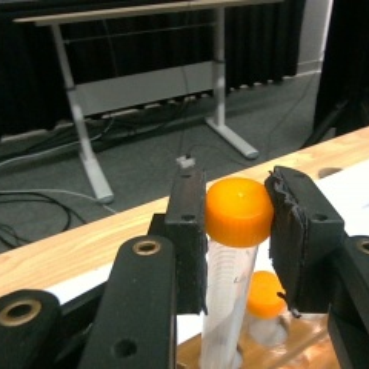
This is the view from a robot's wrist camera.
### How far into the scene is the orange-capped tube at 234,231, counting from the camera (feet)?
approximately 0.3 ft

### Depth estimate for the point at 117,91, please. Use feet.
approximately 5.4 ft

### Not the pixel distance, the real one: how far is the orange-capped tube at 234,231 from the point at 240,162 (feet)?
approximately 5.2 ft

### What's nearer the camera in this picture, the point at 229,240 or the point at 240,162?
the point at 229,240

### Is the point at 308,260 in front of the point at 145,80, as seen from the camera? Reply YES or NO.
YES

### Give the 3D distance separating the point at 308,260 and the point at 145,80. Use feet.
approximately 5.6 ft

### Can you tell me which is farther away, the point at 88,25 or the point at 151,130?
the point at 151,130

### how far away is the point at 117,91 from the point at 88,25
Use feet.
approximately 1.3 ft

